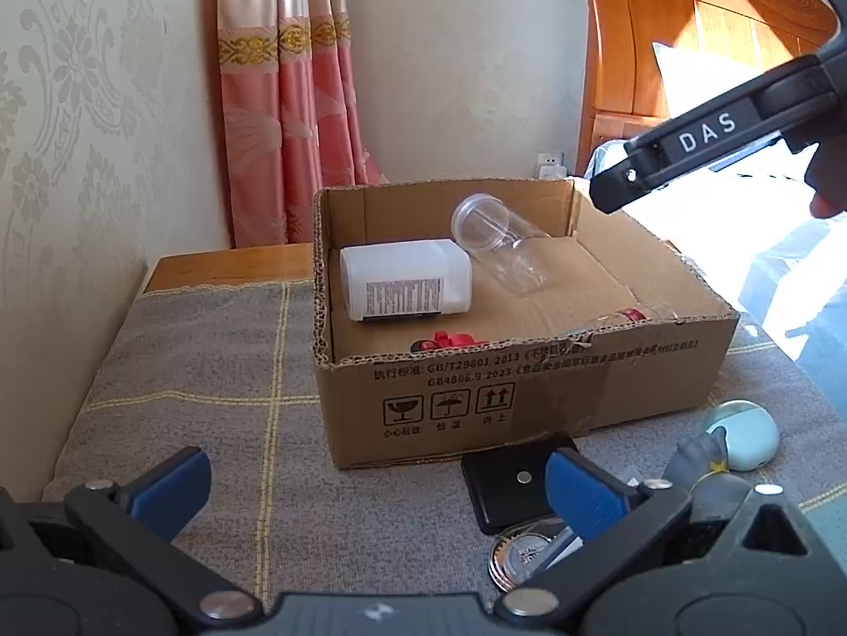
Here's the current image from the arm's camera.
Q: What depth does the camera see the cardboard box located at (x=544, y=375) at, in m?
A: Around 0.256 metres.
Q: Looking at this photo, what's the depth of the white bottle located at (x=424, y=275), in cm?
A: Its depth is about 33.9 centimetres.
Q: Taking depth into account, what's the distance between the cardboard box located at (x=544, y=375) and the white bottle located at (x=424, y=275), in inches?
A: They're about 4.5 inches apart.
